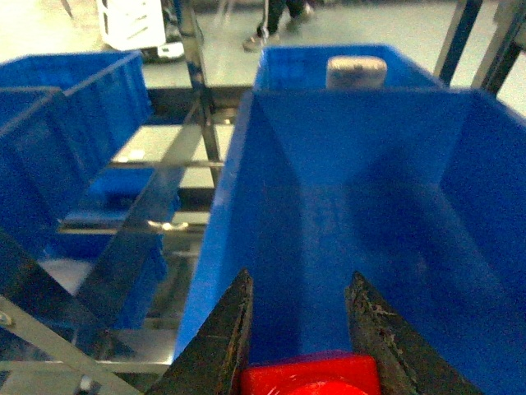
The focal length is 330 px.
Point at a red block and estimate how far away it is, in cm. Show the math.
Location: (311, 374)
Edge pixels: (242, 373), (378, 373)
Span in the image = 378 - 242 = 136 px
Actual span ≈ 3.2 cm
Distance from the camera = focal length · actual span / span in the image = 330 · 3.2 / 136 = 7.8 cm
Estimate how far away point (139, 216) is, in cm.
52.2
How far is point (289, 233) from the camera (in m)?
0.506
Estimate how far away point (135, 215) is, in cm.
50.7
